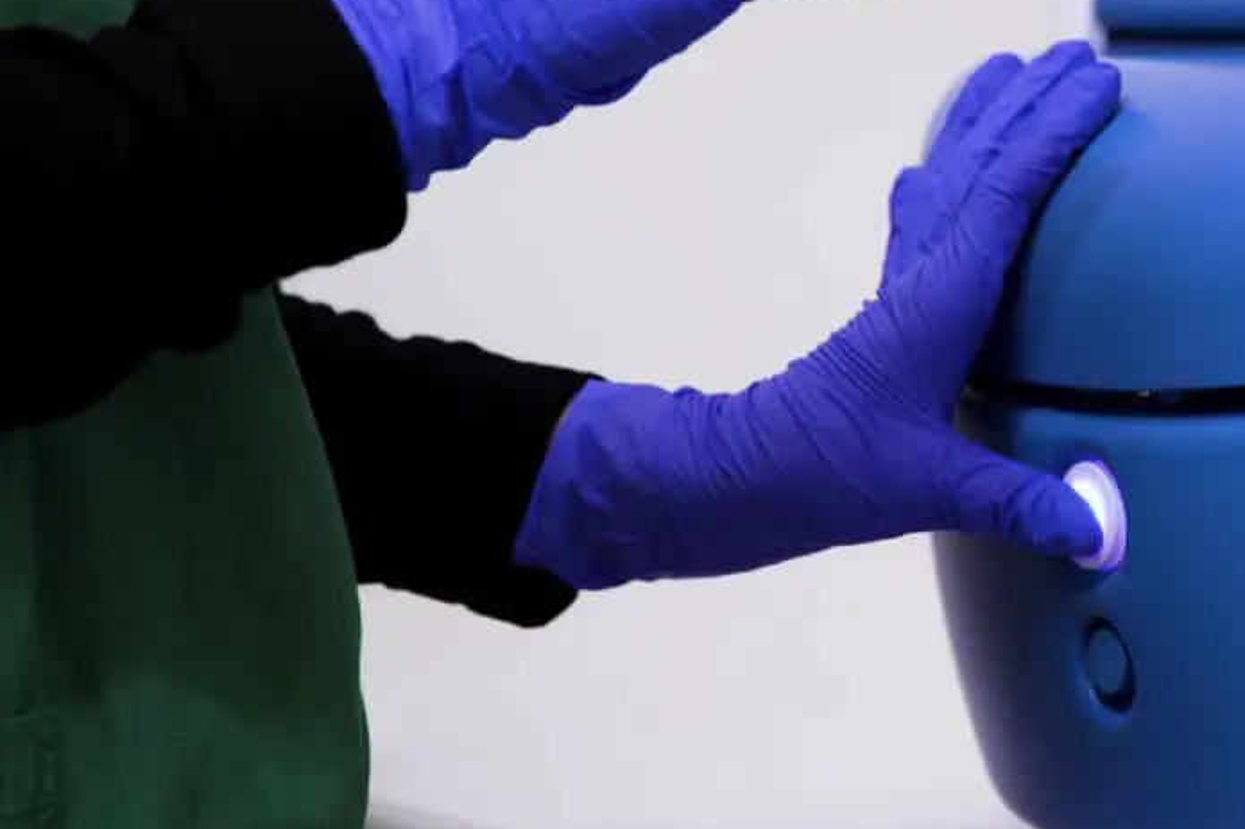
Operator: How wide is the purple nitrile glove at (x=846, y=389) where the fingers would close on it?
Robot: around 0.10 m
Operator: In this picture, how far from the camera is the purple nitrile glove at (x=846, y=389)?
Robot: around 1.32 m
